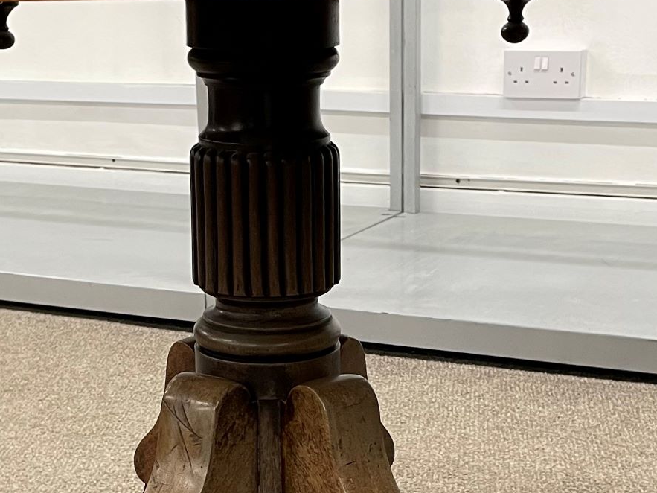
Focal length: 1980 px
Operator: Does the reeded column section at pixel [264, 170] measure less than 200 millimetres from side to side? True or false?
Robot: True.
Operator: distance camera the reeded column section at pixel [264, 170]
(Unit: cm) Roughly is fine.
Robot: 113 centimetres.
